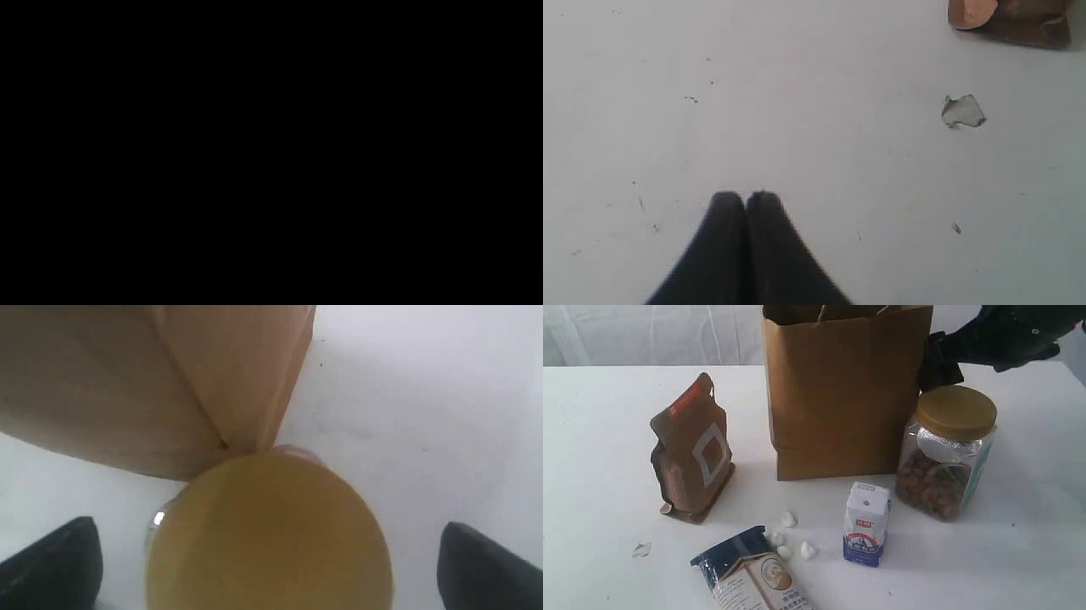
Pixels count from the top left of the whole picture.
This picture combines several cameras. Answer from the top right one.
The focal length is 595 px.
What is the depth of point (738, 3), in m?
0.379
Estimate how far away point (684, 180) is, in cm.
27.9
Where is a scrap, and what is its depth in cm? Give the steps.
Location: (963, 110)
Edges: (940, 113), (982, 110)
Size in the image = sqrt((982 - 940)^2 + (113 - 110)^2) = 42 px
Actual size: about 2.0 cm
Distance from the camera = focal length * actual size / size in the image = 595 * 2.0 / 42 = 28.3 cm
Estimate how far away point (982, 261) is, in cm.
23.9
